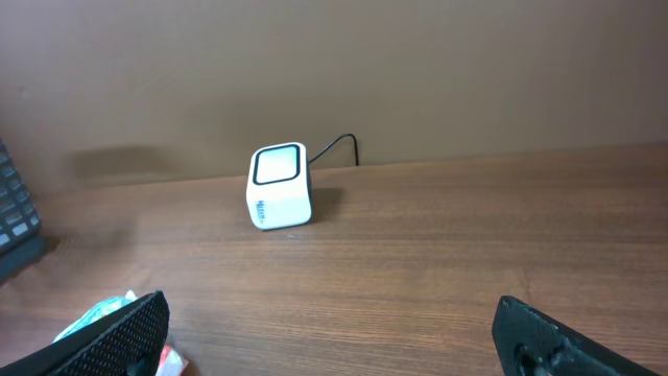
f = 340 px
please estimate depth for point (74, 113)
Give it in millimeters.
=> The depth is 734 millimeters.
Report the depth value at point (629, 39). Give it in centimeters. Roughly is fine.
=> The camera is 45 centimeters from point (629, 39).
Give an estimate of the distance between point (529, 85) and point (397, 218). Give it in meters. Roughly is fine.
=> 0.29 meters or so.
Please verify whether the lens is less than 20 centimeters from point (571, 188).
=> nope
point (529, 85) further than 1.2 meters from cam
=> nope
